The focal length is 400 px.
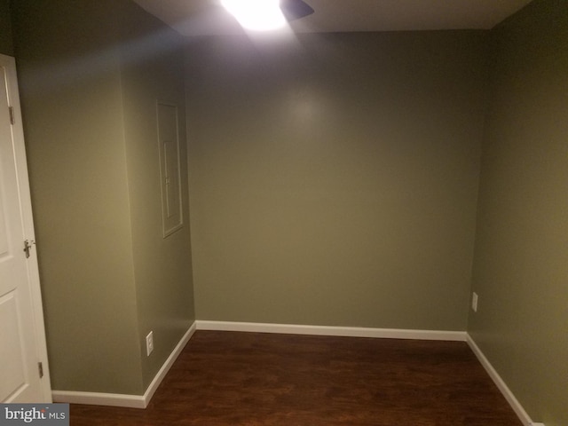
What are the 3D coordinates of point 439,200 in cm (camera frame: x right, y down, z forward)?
(116, -10, 298)

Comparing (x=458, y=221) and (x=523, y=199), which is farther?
(x=458, y=221)

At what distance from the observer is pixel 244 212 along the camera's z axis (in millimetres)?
3166

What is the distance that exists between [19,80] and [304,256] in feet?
7.13

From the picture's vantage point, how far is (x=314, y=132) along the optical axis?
300 cm

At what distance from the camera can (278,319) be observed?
130 inches

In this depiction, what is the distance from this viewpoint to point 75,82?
2121 mm

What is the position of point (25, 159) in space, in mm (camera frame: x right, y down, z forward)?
(-1401, -291, 2160)

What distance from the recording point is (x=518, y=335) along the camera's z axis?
2326mm

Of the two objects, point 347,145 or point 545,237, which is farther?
point 347,145

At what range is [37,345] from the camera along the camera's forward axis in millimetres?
2307

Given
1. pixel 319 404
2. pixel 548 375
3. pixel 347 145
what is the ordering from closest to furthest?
pixel 548 375
pixel 319 404
pixel 347 145

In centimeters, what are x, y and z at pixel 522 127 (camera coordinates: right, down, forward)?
(138, -50, 231)

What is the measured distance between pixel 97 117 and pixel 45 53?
425 millimetres

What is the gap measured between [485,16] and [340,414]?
257cm

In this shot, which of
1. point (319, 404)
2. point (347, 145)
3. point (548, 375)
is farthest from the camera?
point (347, 145)

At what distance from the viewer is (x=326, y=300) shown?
127 inches

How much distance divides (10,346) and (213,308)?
1.51 metres

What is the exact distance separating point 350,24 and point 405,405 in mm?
2440

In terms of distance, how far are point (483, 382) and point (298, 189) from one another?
183 cm

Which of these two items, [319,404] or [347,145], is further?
[347,145]

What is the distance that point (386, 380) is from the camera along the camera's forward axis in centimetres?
266

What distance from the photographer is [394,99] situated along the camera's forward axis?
2895 millimetres
